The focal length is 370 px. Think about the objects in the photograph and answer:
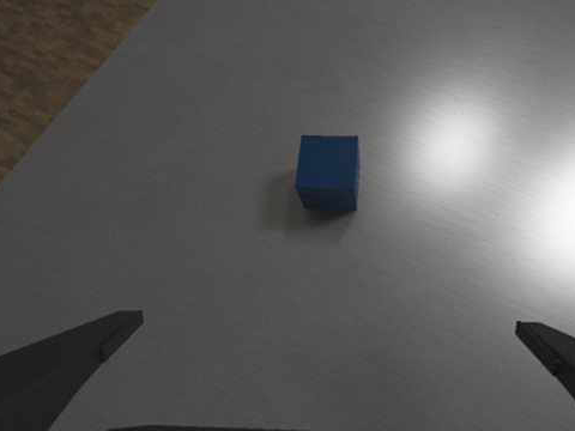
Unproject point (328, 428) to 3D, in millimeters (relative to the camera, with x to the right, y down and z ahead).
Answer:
(31, 157, 275)

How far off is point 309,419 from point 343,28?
38.5 cm

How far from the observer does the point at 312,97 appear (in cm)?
38.3

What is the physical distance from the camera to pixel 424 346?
279mm

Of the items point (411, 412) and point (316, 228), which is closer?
point (411, 412)

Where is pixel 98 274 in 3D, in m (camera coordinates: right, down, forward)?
(-0.173, 0.055, 0.362)

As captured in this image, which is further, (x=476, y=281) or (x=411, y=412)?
(x=476, y=281)

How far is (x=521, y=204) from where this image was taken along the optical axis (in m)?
0.300

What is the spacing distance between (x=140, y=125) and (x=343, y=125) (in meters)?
0.218

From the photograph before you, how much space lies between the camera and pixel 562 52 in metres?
0.341

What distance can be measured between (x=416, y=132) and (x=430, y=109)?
0.029 m

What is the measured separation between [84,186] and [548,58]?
480 mm

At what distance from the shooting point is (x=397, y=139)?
0.346 m

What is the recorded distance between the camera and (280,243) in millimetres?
334

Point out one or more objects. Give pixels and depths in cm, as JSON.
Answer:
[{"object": "cube", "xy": [328, 172], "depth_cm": 29.5}]

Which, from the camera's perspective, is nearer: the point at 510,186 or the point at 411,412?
the point at 411,412

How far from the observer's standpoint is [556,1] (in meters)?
0.363

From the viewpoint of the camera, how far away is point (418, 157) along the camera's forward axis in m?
0.335
